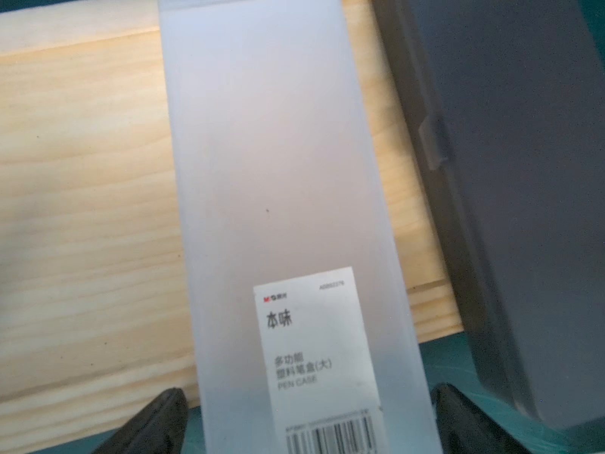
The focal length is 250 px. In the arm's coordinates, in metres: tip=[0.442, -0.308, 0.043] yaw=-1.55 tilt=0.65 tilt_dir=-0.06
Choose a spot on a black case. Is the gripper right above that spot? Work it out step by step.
Black case: pixel (557, 246)
Going straight down, the gripper lands at: (310, 385)
Gap right in the image ≈ 0.087 m
Gap up in the image ≈ 0.046 m
Image right, in the arm's axes = (cos(yaw), sin(yaw)) = (cos(-1.55), sin(-1.55)) = (0.021, -1.000)
Image up, in the arm's axes = (-sin(yaw), cos(yaw)) = (1.000, 0.021)
Move = gap right * image right + gap up * image up = 0.087 * (0.021, -1.000) + 0.046 * (1.000, 0.021) = (0.048, -0.086) m
Target = tip + move = (0.442, -0.308) + (0.048, -0.086) = (0.490, -0.394) m
Distance to move = sqrt(0.048^2 + (-0.086)^2) = 0.098 m
Lined up (within 0.02 m)? 0.098 >= 0.02, so no
